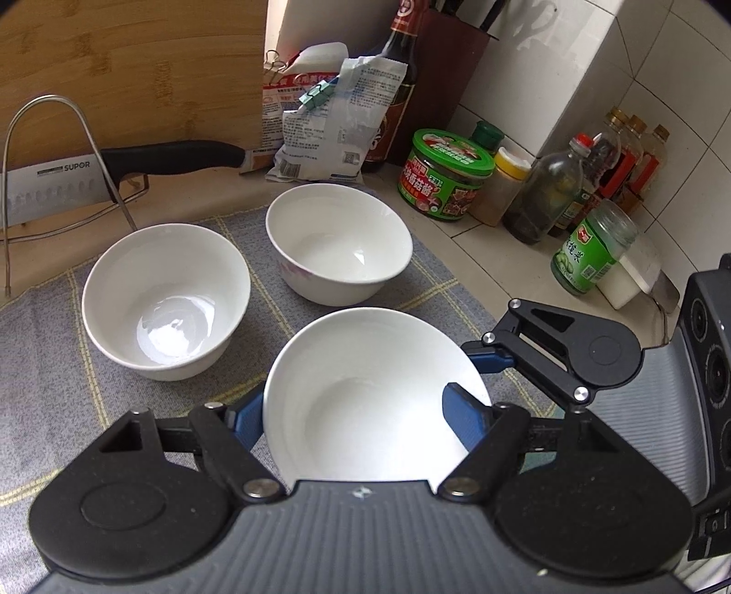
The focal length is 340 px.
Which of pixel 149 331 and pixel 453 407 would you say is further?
pixel 149 331

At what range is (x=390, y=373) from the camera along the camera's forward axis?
0.588 feet

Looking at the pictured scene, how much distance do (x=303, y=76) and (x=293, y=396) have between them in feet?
1.126

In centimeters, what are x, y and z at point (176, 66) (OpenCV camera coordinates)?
(-15.3, -19.5, 19.3)

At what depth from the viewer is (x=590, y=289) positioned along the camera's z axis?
391 mm

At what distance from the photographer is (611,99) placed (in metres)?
0.336

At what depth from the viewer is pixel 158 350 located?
0.636 feet

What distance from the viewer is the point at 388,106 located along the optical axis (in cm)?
32.3

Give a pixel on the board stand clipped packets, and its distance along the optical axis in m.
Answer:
(320, 124), 0.313 m

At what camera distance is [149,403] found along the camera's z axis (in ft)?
0.582

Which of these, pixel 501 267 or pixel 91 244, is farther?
pixel 501 267

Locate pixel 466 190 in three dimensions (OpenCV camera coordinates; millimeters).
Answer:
(117, -130, 358)

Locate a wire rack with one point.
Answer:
(82,125)

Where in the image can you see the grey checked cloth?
(41,347)

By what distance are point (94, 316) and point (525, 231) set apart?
1.571ft

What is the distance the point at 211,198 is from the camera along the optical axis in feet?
0.999

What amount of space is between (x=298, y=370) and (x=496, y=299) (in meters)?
0.257

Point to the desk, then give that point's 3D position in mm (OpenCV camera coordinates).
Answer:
[479, 256], at (136, -57, 377)

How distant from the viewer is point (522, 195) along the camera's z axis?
401 millimetres

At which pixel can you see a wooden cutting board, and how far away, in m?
(128, 69), 0.166 m

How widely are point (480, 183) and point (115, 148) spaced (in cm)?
37.0

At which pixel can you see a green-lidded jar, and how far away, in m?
(445, 174), 0.344 m

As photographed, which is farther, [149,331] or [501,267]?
[501,267]
